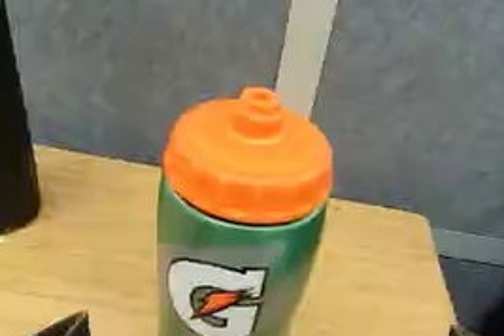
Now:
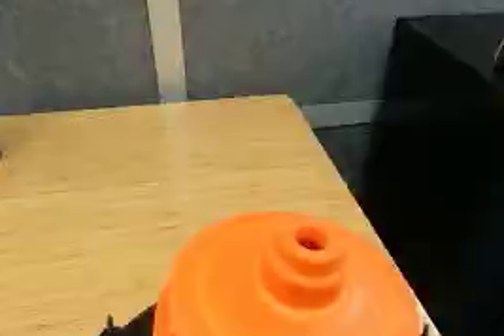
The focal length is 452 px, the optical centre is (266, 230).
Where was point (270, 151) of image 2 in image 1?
[386, 316]
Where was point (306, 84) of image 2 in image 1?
[453, 205]
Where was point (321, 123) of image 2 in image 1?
[453, 253]
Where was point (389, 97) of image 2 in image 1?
out of view
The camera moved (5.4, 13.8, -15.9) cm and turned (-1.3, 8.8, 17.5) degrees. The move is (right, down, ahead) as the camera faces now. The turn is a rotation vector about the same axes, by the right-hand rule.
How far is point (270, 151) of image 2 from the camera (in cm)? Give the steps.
Match in image 1: (386, 316)
Lens distortion: small
Corrected for the turn = (386, 316) rotated by (1.3, -8.8, -17.5) degrees = (333, 275)
Shift in y = 275 - 151 = 124 px
Pixels from centre = 275 - 230 = 45 px
Depth = (focal length · move down - pixels from centre · move ahead) / shift = (452 · 13.8 - 45 · (-15.9)) / 124 = (6237.6 - (-715.5)) / 124 = 6953.1 / 124 = 56.1 cm
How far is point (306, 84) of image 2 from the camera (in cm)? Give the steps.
Match in image 1: (453, 205)
Lens distortion: small
Corrected for the turn = (453, 205) rotated by (1.3, -8.8, -17.5) degrees = (361, 154)
Shift in y = 154 - 84 = 70 px
Pixels from centre = 154 - 230 = -76 px
Depth = (focal length · move down - pixels from centre · move ahead) / shift = (452 · 13.8 - (-76) · (-15.9)) / 70 = (6237.6 - 1208.4) / 70 = 5029.2 / 70 = 71.8 cm
